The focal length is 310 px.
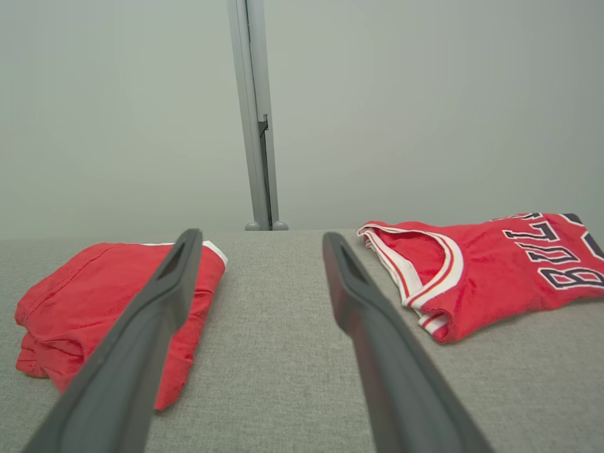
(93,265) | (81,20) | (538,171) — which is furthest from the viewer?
(538,171)

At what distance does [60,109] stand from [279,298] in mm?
746

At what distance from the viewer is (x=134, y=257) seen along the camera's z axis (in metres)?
0.301

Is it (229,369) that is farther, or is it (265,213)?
(265,213)

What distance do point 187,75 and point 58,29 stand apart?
30.2 cm

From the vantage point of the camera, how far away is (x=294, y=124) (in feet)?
2.210

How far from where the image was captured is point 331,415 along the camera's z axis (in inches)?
8.26

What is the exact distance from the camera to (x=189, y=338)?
238 millimetres

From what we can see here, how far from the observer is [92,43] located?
1.971 feet

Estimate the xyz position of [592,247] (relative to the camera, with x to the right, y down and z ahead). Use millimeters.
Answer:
(302, 22, 345)

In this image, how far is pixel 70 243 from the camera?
0.459m

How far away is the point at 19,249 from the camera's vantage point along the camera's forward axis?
45.0cm

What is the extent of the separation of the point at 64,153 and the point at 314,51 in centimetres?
65.9

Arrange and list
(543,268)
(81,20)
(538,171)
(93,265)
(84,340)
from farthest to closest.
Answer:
1. (538,171)
2. (81,20)
3. (543,268)
4. (93,265)
5. (84,340)

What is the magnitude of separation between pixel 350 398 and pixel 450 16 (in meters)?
0.662

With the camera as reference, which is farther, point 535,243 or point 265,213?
point 265,213

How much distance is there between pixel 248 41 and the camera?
1.980 ft

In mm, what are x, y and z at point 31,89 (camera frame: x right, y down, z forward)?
(-642, -329, 643)

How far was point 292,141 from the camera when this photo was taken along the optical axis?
68.9 cm

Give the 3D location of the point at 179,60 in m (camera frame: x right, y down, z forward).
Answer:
(-0.257, -0.352, 0.615)

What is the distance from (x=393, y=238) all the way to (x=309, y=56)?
42.1 cm

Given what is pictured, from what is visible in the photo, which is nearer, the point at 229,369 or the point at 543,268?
the point at 229,369

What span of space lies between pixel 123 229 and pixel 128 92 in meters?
0.367
